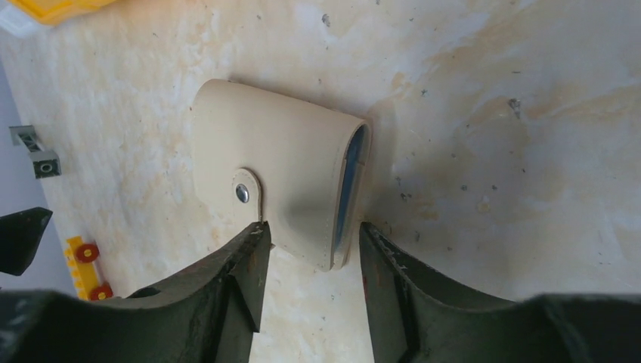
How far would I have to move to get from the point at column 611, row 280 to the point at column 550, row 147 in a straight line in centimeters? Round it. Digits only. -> 4
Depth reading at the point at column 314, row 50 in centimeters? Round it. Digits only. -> 15
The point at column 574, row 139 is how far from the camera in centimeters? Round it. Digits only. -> 10
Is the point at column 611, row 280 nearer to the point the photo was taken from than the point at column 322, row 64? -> yes
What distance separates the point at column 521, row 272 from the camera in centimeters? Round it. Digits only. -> 11
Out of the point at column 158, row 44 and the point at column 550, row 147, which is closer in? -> point at column 550, row 147
